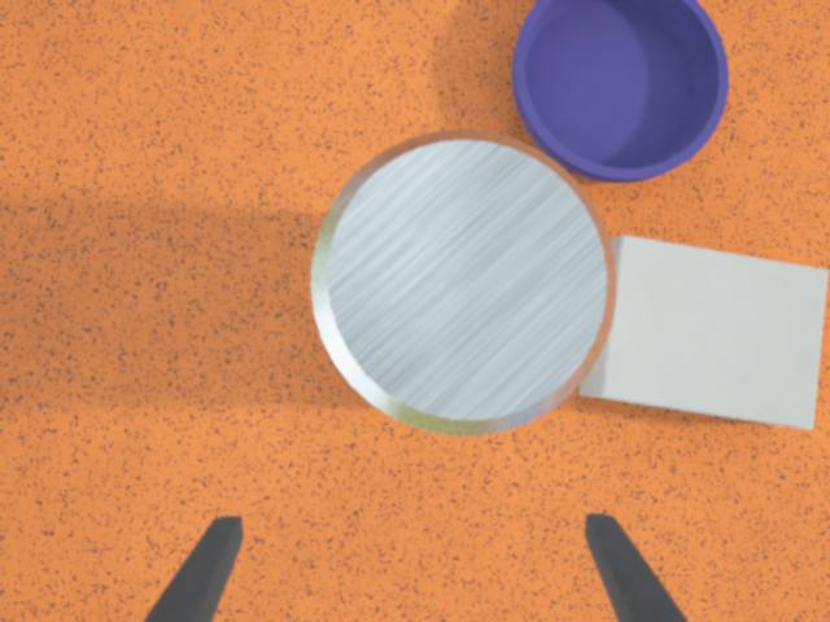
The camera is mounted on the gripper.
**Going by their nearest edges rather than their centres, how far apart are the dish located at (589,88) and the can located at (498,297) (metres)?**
0.042 metres.

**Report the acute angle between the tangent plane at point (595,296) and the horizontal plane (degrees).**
0 degrees.

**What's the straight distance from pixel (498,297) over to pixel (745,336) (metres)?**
0.139 metres.

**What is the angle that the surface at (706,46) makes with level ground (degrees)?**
84 degrees.

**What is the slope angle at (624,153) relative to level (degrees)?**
0 degrees.

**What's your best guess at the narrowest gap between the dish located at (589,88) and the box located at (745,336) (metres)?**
0.024 metres.

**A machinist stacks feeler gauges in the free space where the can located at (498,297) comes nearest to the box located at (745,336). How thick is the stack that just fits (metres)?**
0.029 metres.

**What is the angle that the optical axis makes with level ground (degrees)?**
83 degrees.

